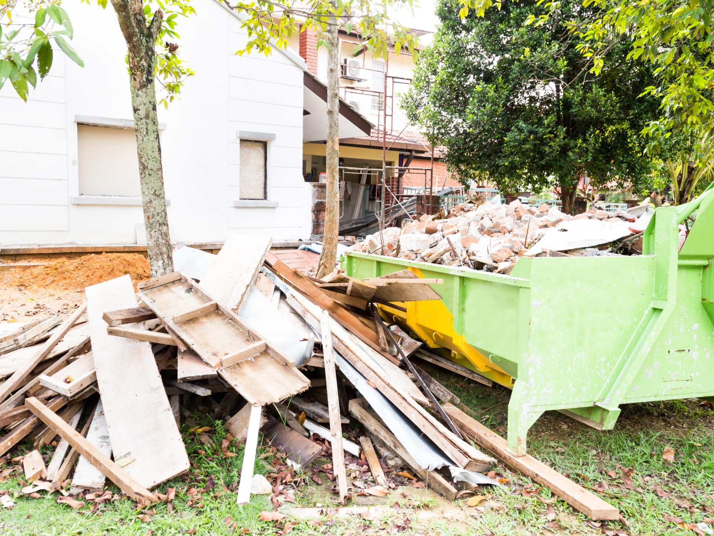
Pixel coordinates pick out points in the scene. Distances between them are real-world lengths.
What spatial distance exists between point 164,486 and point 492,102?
929 centimetres

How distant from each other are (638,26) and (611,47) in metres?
1.09

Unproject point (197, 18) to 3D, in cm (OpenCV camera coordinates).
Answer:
(-310, -486, 1041)

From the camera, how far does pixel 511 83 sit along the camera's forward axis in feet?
33.7

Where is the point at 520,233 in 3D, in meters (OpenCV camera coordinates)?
(1.48, -0.31, 4.84)

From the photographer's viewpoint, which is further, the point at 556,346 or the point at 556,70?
the point at 556,70

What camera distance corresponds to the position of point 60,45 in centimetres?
207

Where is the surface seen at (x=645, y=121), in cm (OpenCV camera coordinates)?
(522, -265, 965)

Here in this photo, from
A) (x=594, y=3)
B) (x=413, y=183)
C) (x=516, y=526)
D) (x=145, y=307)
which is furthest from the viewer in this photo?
(x=413, y=183)

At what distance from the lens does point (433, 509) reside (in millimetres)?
3029

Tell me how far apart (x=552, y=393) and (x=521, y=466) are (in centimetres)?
49

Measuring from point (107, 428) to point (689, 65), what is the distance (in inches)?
249

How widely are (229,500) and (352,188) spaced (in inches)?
543

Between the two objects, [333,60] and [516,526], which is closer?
[516,526]

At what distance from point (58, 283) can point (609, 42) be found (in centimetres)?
875

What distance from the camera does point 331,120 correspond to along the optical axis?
23.9 ft

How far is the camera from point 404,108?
483 inches

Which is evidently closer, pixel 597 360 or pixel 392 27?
pixel 597 360

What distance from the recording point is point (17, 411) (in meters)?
3.52

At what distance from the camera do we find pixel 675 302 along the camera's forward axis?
11.2 feet

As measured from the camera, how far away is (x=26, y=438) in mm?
3529

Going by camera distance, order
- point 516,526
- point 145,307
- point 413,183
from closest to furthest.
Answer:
point 516,526 → point 145,307 → point 413,183

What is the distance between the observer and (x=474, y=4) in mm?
6005
